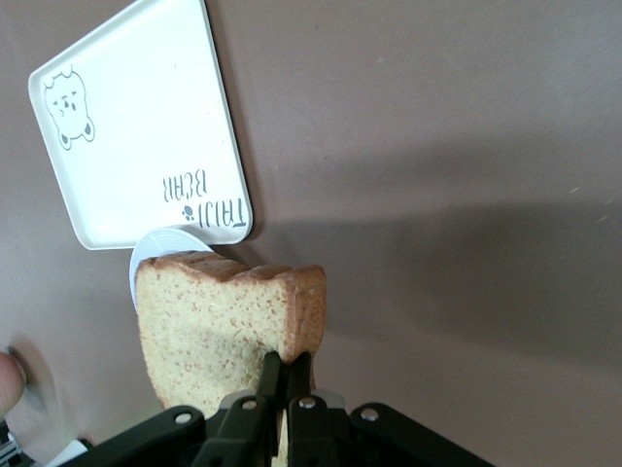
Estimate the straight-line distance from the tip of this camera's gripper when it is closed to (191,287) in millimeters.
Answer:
62

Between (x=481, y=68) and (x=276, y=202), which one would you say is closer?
(x=481, y=68)

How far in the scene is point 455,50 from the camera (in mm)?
258

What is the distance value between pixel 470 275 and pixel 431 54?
6.60 inches

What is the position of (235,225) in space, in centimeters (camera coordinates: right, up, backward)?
(-8.5, 1.1, -41.1)

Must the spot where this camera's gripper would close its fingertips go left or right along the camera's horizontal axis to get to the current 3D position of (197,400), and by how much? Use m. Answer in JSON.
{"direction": "left", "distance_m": 0.048}

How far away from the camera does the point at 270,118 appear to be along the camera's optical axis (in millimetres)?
353

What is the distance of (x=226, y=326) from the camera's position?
171 mm

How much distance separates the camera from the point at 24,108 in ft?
1.946

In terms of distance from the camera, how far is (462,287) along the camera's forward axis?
30.1 centimetres

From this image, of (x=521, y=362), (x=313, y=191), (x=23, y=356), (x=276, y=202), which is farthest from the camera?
(x=23, y=356)

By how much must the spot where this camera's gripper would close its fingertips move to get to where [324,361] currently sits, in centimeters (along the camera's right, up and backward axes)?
(2.2, -7.6, -23.9)

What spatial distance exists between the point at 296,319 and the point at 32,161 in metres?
0.688

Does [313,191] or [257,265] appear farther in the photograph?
[257,265]

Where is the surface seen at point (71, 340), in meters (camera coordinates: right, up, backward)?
(-0.492, -0.214, -0.758)

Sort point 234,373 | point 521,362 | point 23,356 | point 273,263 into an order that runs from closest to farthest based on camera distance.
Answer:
point 234,373 → point 521,362 → point 273,263 → point 23,356

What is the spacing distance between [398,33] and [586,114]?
13.6 cm

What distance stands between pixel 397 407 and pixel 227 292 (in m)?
0.274

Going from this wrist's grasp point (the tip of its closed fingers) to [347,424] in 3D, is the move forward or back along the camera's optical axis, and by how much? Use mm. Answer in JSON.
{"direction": "back", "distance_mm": 52}

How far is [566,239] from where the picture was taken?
0.834 ft

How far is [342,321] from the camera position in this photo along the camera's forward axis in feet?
1.230

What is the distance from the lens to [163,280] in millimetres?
196

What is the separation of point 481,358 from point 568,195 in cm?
14.6

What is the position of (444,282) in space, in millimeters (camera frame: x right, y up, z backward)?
(108, -39, -308)

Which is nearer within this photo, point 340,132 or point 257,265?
point 340,132

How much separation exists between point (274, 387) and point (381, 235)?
21.5cm

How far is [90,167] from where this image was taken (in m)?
0.537
